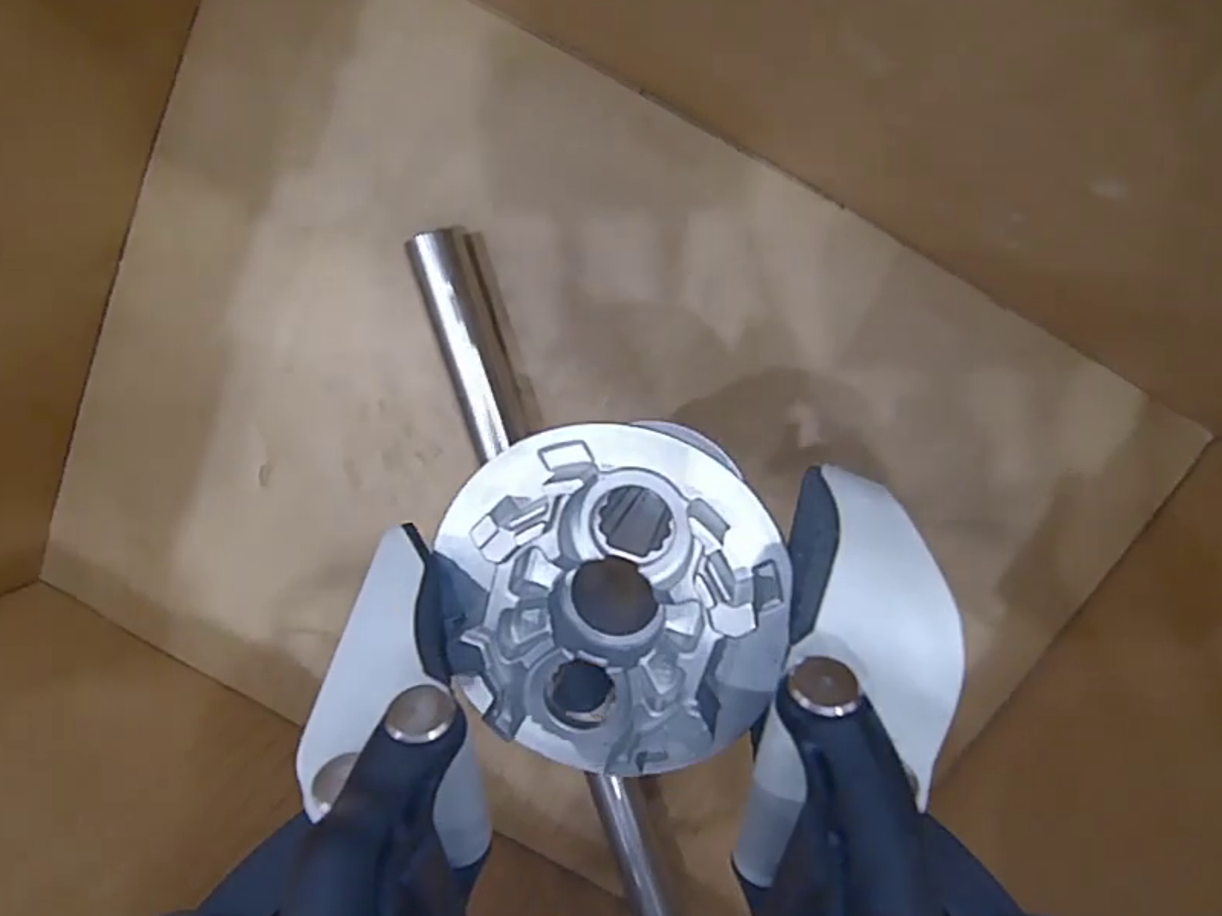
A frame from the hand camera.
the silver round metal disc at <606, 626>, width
Roughly 1.8 in
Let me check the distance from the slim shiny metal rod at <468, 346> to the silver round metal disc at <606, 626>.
Roughly 4.3 in
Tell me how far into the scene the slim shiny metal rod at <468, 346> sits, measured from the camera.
Roughly 7.4 in
